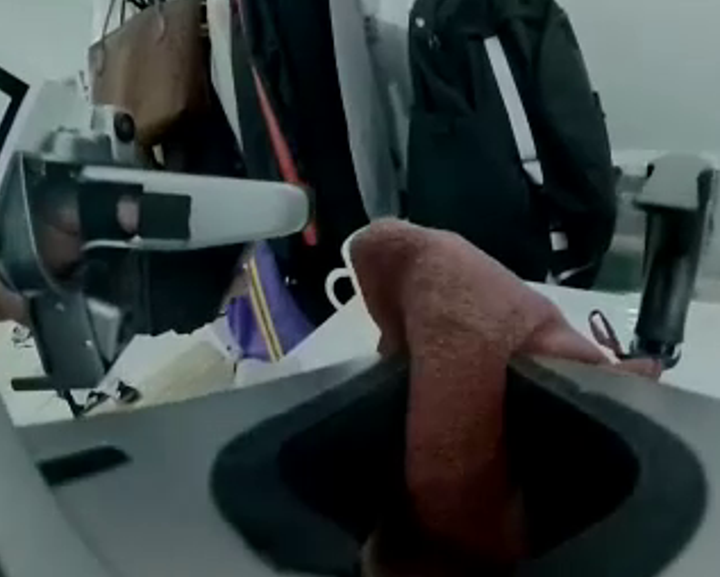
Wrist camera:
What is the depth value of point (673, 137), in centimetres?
62.5 cm from the camera.
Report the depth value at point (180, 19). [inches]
Point (180, 19) sits about 22.3 in away.
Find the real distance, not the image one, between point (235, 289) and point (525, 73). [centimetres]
Roughly 47.0 cm.
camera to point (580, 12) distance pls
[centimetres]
The depth is 59.5 cm.
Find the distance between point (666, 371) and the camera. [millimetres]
Its depth is about 220 mm.
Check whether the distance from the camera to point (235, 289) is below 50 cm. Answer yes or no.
yes
